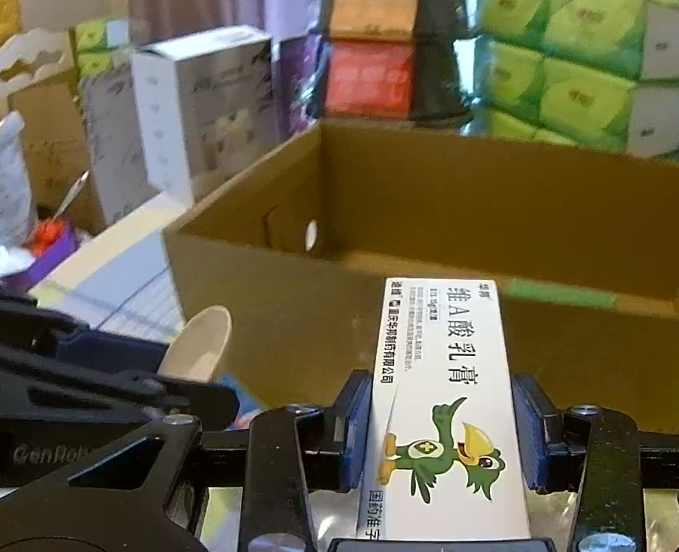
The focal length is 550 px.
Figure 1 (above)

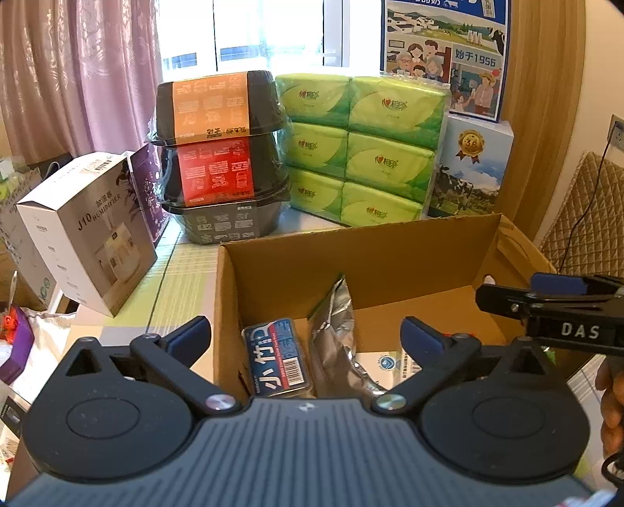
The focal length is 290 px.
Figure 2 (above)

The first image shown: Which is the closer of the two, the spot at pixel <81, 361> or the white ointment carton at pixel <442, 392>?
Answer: The white ointment carton at pixel <442, 392>.
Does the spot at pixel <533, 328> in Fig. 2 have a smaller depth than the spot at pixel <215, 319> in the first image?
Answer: Yes.
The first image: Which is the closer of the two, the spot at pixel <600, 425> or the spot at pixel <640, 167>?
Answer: The spot at pixel <600, 425>.
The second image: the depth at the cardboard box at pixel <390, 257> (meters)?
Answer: 0.307 meters.
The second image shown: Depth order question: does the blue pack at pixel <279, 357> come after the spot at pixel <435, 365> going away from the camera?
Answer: Yes.
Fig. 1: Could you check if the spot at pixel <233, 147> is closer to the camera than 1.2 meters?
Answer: Yes.
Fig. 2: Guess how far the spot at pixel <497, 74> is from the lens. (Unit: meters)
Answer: 0.349 meters.
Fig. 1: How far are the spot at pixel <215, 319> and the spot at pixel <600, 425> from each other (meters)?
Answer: 0.167 meters.
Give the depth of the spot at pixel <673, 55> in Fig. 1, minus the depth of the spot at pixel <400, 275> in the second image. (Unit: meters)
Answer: 0.104 meters.
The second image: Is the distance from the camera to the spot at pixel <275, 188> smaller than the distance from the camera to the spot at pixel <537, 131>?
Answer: Yes.
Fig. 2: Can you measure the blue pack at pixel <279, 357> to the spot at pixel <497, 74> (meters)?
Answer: 0.534 meters.
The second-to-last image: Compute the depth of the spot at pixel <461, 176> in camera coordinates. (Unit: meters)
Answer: 0.452 meters.
